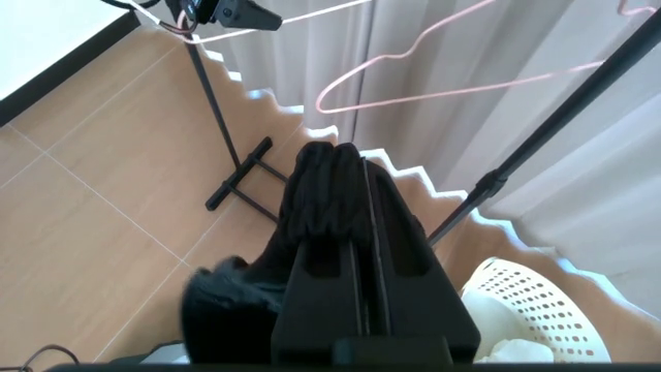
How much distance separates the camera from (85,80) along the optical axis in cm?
162.5

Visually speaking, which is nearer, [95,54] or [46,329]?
[46,329]

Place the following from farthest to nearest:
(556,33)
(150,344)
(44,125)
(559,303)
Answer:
1. (44,125)
2. (150,344)
3. (559,303)
4. (556,33)

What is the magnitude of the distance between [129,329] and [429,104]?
1.26 meters

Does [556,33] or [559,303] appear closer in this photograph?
[556,33]

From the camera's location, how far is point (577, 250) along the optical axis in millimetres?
1204

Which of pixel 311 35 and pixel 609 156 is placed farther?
pixel 311 35

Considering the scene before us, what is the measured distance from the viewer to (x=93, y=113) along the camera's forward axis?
154.6cm

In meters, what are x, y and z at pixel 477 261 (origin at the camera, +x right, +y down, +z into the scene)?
(0.580, 0.294, 1.308)

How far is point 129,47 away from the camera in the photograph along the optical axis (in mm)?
1735

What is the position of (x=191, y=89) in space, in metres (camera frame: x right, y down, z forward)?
(-0.669, -0.473, 1.631)

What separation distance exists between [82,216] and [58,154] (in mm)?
339

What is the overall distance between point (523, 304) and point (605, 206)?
399mm

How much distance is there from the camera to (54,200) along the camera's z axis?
1.35m

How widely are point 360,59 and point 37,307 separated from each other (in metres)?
1.39

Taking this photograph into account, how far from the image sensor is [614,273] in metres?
1.20

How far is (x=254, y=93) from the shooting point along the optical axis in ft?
5.33

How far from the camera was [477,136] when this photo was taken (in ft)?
3.32

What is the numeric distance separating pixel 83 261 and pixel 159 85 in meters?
0.87

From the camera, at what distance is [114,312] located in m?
1.18

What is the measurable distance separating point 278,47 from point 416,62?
546 millimetres

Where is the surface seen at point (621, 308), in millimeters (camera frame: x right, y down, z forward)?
(1100, 459, 1255)

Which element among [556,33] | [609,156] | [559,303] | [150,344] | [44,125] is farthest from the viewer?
[44,125]
